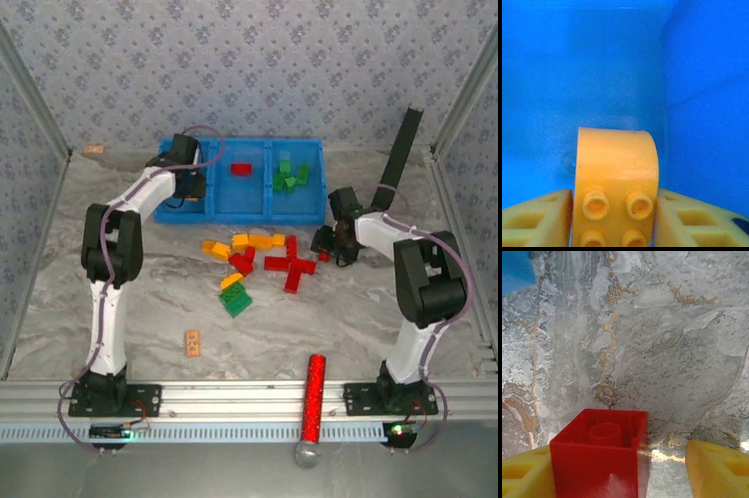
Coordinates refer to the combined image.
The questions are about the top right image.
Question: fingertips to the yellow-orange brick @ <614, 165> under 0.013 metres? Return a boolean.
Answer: False

